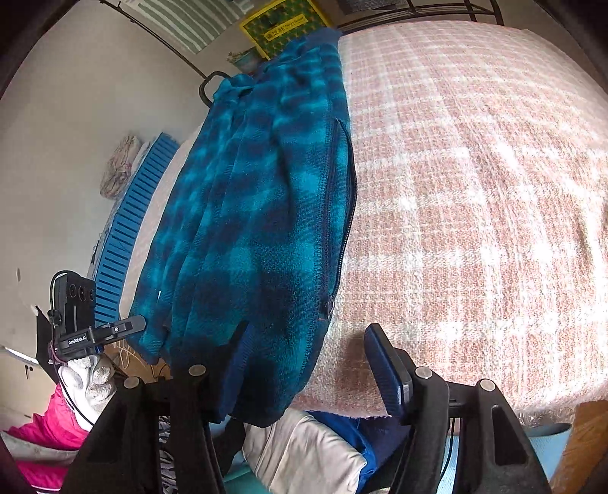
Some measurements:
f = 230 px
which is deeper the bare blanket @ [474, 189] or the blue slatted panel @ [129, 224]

the blue slatted panel

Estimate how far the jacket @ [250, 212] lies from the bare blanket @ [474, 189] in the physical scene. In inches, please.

roughly 6.0in

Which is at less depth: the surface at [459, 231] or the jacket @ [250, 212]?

the surface at [459, 231]

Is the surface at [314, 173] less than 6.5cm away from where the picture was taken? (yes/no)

no

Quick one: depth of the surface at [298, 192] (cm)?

roughly 14.1cm

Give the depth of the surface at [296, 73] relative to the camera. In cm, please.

roughly 22.9cm

